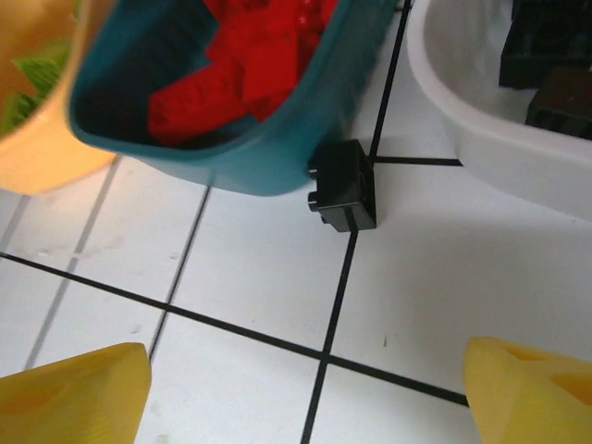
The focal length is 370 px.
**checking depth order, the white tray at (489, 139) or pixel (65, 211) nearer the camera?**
The white tray at (489, 139).

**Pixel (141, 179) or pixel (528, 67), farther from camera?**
Pixel (141, 179).

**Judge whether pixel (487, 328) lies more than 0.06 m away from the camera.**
Yes.

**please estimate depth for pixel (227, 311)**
About 0.193 m.

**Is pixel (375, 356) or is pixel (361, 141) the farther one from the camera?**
Pixel (361, 141).

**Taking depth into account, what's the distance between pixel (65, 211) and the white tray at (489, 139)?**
About 0.298 m.

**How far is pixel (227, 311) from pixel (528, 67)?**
About 0.178 m.

